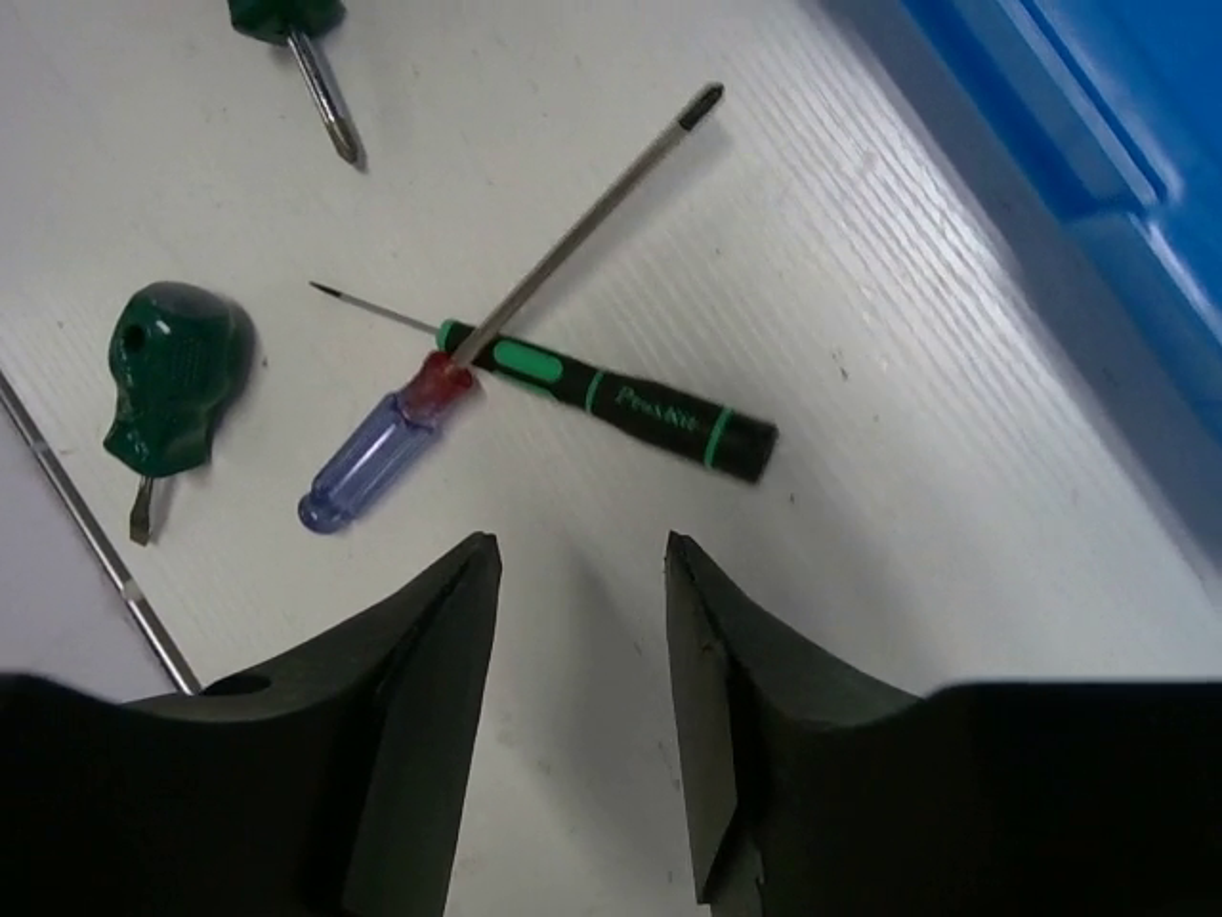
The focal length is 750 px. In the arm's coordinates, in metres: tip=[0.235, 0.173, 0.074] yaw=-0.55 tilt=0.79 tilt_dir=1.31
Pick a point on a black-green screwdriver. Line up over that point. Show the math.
Black-green screwdriver: at (701, 430)
Going straight down, the gripper lands at: (652, 500)
Gap right in the image ≈ 0.016 m
Gap up in the image ≈ 0.022 m
Image right, in the arm's axes = (cos(yaw), sin(yaw)) = (cos(-0.55), sin(-0.55)) = (0.853, -0.523)
Image up, in the arm's axes = (-sin(yaw), cos(yaw)) = (0.523, 0.853)
Move = gap right × image right + gap up × image up = 0.016 × (0.853, -0.523) + 0.022 × (0.523, 0.853) = (0.025, 0.010) m
Goal = tip + move = (0.235, 0.173) + (0.025, 0.010) = (0.260, 0.183) m
Distance to move = √(0.025² + 0.010²) = 0.027 m
Lined up before moving (within 0.02 m)? 0.027 ≥ 0.02, so no
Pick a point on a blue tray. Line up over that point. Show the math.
Blue tray: at (1100, 90)
Going straight down, the gripper lands at: (652, 500)
Gap right in the image ≈ 0.087 m
Gap up in the image ≈ 0.082 m
Image right, in the arm's axes = (cos(yaw), sin(yaw)) = (cos(-0.55), sin(-0.55)) = (0.853, -0.523)
Image up, in the arm's axes = (-sin(yaw), cos(yaw)) = (0.523, 0.853)
Move = gap right × image right + gap up × image up = 0.087 × (0.853, -0.523) + 0.082 × (0.523, 0.853) = (0.117, 0.024) m
Goal = tip + move = (0.235, 0.173) + (0.117, 0.024) = (0.352, 0.197) m
Distance to move = √(0.117² + 0.024²) = 0.119 m
Lined up before moving (within 0.02 m)? 0.119 ≥ 0.02, so no
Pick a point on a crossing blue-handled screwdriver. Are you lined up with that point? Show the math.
Crossing blue-handled screwdriver: at (392, 438)
Going straight down, the gripper lands at: (652, 500)
Gap right in the image ≈ -0.073 m
Gap up in the image ≈ 0.016 m
Image right, in the arm's axes = (cos(yaw), sin(yaw)) = (cos(-0.55), sin(-0.55)) = (0.853, -0.523)
Image up, in the arm's axes = (-sin(yaw), cos(yaw)) = (0.523, 0.853)
Move = gap right × image right + gap up × image up = -0.073 × (0.853, -0.523) + 0.016 × (0.523, 0.853) = (-0.054, 0.052) m
Goal = tip + move = (0.235, 0.173) + (-0.054, 0.052) = (0.181, 0.225) m
Distance to move = √((-0.054)² + 0.052²) = 0.075 m
Lined up (within 0.02 m)? 0.075 ≥ 0.02, so no
